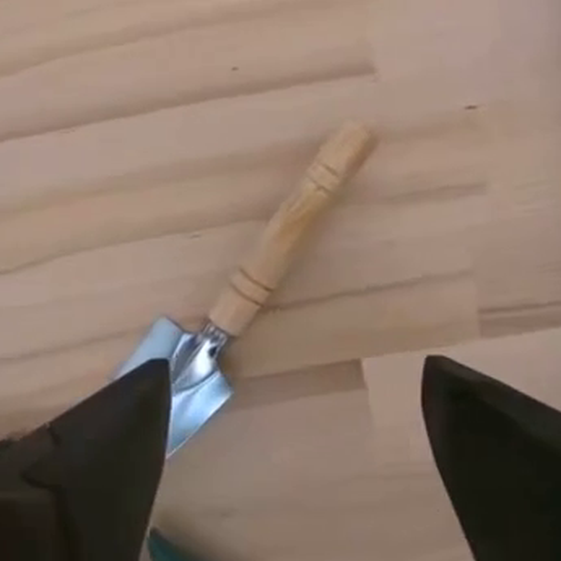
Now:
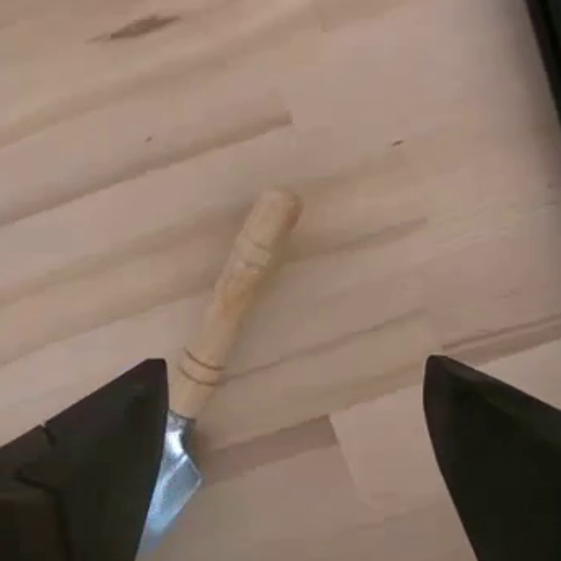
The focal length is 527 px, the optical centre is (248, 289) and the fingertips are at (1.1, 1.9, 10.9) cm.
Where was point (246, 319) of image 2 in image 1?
[300, 249]
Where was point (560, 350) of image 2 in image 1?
out of view
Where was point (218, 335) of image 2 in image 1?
[272, 257]
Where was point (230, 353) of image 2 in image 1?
[280, 277]
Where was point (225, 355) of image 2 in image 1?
[276, 277]
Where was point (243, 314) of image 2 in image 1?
[297, 242]
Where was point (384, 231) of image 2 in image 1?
[443, 190]
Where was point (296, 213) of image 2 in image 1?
[370, 149]
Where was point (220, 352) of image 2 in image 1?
[271, 273]
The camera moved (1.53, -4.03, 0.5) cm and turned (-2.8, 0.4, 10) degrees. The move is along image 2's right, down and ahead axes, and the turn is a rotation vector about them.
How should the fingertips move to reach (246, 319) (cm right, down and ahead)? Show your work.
Match in image 1: (300, 249)
Lens distortion: small
Without the rotation = (300, 249) rotated by (2.8, -0.4, -10) degrees = (287, 215)
Parallax in y = 215 - 319 = -104 px
Pixels from centre = 215 - 289 = -74 px
Depth = (focal length * move down - pixels from centre * move ahead) / parallax = (527 * (-4.03) - (-74) * 0.5) / (-104) = (-2123.81 - (-37)) / (-104) = -2086.81 / (-104) = 20.1 cm
Right of the camera = (x - centre x) * depth / focal length = (246 - 248) * 20.1 / 527 = -0.1 cm
Down from the camera = (y - centre y) * depth / focal length = (319 - 289) * 20.1 / 527 = 1.1 cm
From the fingertips = (right, down, depth) - fingertips = (-0.1, 1.1, 20.1) - (1.1, 1.9, 10.9) = (-1.2, -0.8, 9.2) cm
Between the fingers? no
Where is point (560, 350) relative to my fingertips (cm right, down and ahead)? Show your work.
Match in image 1: out of view, so can't triangulate
Depth by eye ~ 20.2 cm
Right of the camera = (x - centre x) * depth / focal length = (560 - 248) * 20.2 / 527 = 12.0 cm
Down from the camera = (y - centre y) * depth / focal length = (350 - 289) * 20.2 / 527 = 2.3 cm
From the fingertips = (right, down, depth) - fingertips = (12.0, 2.3, 20.2) - (1.1, 1.9, 10.9) = (10.9, 0.4, 9.3) cm
Between the fingers? no
